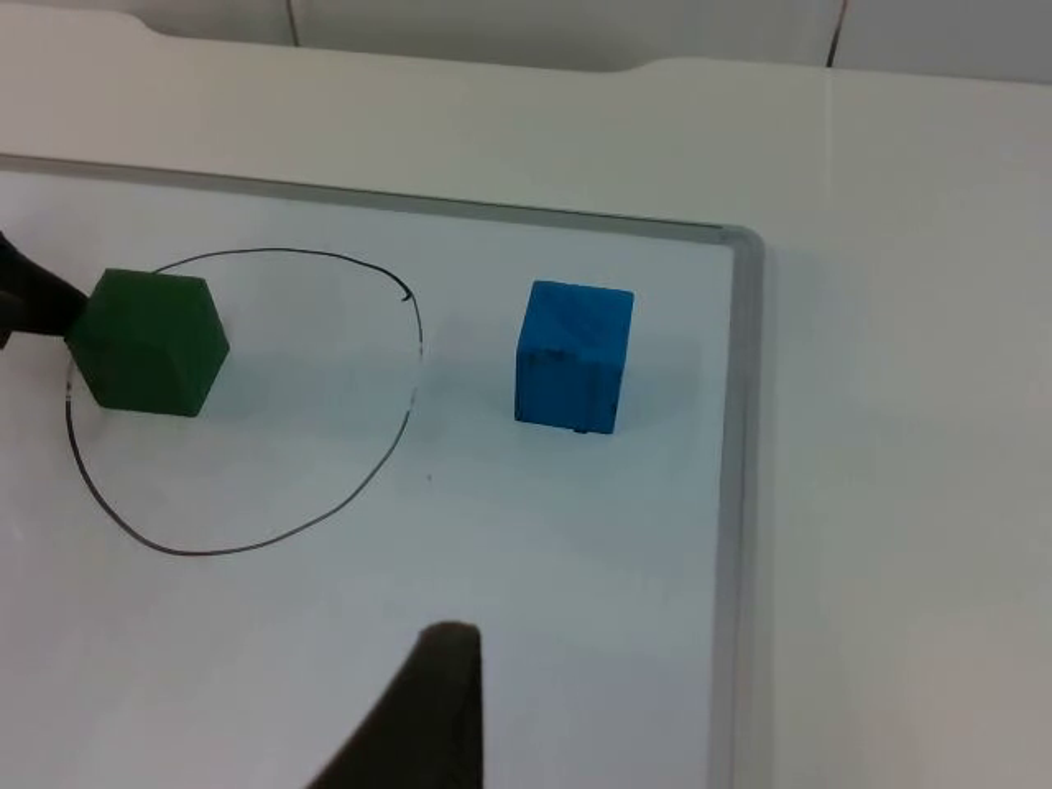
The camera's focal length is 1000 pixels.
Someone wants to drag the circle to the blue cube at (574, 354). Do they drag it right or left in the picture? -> right
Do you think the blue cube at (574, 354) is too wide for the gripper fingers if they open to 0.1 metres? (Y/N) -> N
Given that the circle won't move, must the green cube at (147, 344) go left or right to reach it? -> right
